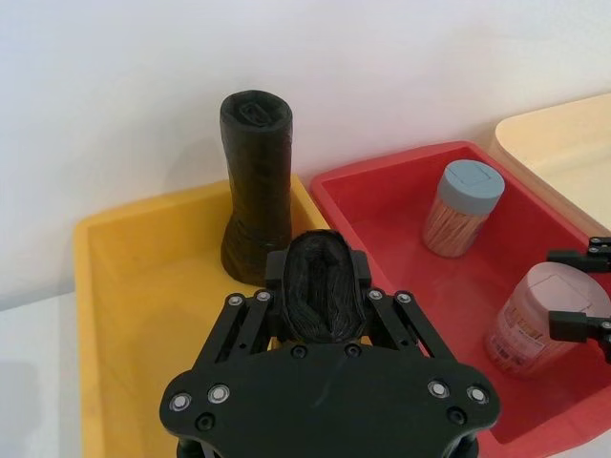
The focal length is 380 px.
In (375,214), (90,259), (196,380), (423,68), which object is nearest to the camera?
(196,380)

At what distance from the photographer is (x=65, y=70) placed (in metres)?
0.222

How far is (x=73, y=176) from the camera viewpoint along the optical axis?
0.894 ft

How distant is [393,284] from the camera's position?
0.352 meters

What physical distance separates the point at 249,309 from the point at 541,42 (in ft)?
1.312

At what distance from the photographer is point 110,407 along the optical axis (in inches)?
8.40

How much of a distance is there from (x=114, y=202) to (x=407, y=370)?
0.907 ft

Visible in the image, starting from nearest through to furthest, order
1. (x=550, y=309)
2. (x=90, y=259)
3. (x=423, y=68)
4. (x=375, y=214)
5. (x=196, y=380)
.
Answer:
1. (x=196, y=380)
2. (x=550, y=309)
3. (x=90, y=259)
4. (x=423, y=68)
5. (x=375, y=214)

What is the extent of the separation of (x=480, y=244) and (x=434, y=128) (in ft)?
0.426

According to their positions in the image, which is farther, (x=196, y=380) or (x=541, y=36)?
(x=541, y=36)

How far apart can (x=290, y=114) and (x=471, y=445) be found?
194mm

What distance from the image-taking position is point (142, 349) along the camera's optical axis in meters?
0.292

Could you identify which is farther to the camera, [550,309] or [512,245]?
[512,245]

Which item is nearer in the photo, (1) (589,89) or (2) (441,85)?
(2) (441,85)

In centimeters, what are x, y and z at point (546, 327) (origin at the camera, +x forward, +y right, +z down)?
(23.7, 15.4, 6.2)

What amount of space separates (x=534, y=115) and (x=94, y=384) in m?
0.492

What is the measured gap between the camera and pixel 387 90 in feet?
1.073

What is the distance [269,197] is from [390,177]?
16.7 centimetres

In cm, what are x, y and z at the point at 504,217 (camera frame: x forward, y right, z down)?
(35.9, 19.2, -1.3)

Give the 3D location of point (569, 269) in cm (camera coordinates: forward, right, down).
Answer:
(25.8, 18.3, 2.7)

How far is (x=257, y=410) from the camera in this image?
0.311ft

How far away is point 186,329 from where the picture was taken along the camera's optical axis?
307 mm

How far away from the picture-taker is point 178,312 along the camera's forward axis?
0.317 metres
